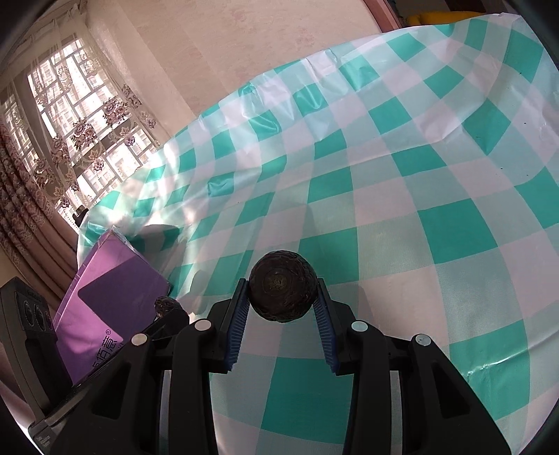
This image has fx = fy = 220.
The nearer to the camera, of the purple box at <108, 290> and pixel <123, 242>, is the purple box at <108, 290>.
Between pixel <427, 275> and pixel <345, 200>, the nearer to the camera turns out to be pixel <427, 275>.
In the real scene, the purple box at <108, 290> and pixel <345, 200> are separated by 295 mm, point to point.
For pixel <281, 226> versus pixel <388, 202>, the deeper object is pixel <281, 226>.
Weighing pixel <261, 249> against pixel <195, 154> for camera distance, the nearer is pixel <261, 249>.
